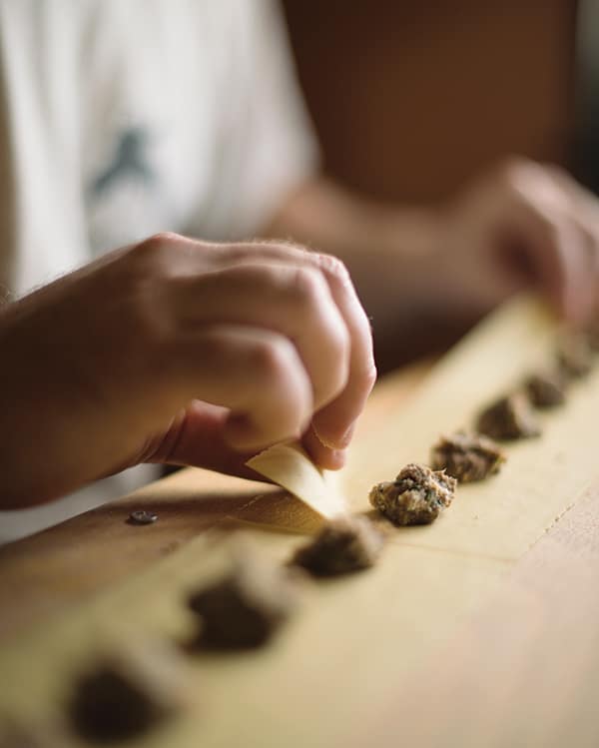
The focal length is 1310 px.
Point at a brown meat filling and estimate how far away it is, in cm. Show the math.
Position in the image: (245, 604)
Opposite edges: (197, 640), (289, 570)
Size in pixels = sqrt((289 - 197)^2 + (640 - 570)^2) = 116 px
Physical size: about 3.4 cm
Depth = focal length * physical size / size in pixels = 1310 * 3.4 / 116 = 38.4 cm
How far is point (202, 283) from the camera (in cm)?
43.9
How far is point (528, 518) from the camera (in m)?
0.476
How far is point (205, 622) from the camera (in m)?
0.387
